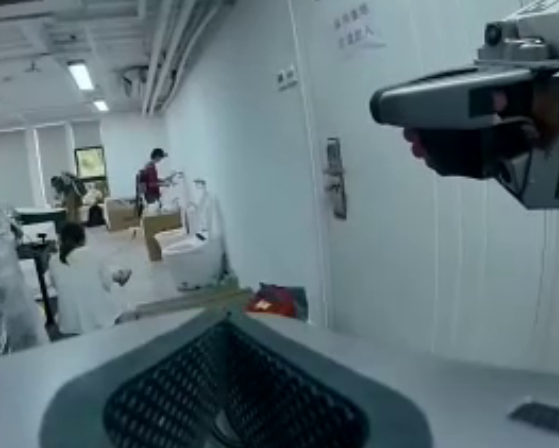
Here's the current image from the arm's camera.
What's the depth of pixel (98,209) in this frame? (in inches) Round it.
171 in
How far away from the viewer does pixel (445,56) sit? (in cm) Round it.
75 cm
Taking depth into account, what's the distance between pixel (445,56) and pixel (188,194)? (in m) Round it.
3.89 m
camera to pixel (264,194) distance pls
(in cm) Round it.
211 cm
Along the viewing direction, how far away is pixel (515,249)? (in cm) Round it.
74 cm
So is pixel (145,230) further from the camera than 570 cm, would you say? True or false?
false
